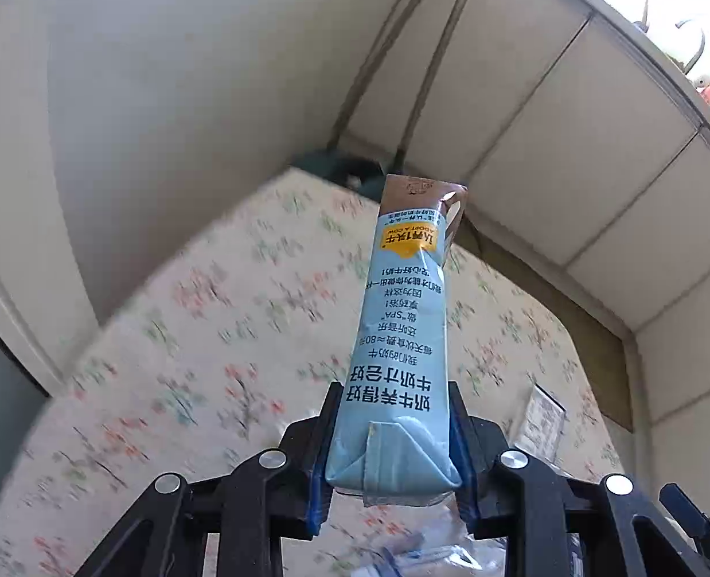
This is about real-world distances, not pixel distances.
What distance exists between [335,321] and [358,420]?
0.794 feet

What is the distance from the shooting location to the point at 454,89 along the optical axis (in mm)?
755

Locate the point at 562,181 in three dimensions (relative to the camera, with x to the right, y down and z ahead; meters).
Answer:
(0.536, -0.291, 0.786)

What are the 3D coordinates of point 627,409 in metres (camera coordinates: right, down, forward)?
(0.846, 0.376, 0.820)

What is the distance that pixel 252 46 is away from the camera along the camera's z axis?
1.292 ft

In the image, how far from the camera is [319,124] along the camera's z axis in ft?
2.530

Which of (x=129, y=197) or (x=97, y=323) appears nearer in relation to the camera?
(x=97, y=323)

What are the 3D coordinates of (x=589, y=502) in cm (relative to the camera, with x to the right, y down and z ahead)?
(5.1, 4.7, 5.5)

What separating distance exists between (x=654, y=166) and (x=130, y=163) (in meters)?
1.078

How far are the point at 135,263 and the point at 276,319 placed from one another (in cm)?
29.5

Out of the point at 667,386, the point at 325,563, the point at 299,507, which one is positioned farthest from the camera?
the point at 667,386

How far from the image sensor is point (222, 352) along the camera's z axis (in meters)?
0.270

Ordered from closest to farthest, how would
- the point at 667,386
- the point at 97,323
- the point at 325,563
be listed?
the point at 325,563, the point at 97,323, the point at 667,386

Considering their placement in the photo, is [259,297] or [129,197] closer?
[259,297]

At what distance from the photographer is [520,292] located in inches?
17.84

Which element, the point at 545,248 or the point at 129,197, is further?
the point at 545,248

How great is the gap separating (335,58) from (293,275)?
21.33 inches

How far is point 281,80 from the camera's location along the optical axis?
20.68 inches

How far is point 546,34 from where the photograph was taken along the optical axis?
57.0 cm

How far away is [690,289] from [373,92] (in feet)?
3.769

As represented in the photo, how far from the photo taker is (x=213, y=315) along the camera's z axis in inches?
11.25

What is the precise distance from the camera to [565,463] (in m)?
0.317

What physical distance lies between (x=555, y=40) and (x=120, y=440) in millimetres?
991
